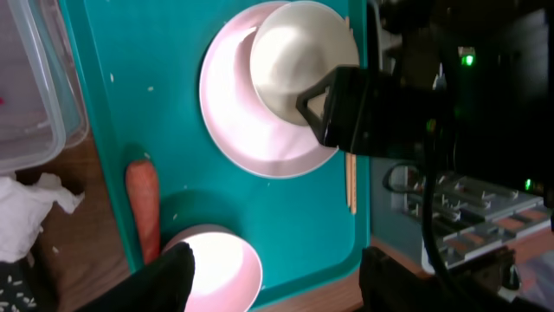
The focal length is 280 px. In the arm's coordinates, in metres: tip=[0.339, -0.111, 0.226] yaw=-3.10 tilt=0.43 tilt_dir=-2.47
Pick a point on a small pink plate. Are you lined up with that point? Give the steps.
Small pink plate: pixel (231, 100)
Spot straight below the gripper: (202, 146)
Offset right in the picture ≈ 0.032 m
Offset up in the picture ≈ 0.050 m
Picture right, in the arm's axes = (cos(yaw), sin(yaw)) = (cos(-3.10), sin(-3.10)) = (-0.999, -0.042)
Picture up, in the arm's axes = (-sin(yaw), cos(yaw)) = (0.042, -0.999)
Move = offset right · picture right + offset up · picture up = 0.032 · (-0.999, -0.042) + 0.050 · (0.042, -0.999) = (-0.030, -0.051) m
New position = tip + move = (0.339, -0.111) + (-0.030, -0.051) = (0.309, -0.162) m
Distance to move = √((-0.030)² + (-0.051)²) = 0.059 m
Lined up (within 0.02 m)? 0.059 ≥ 0.02, so no
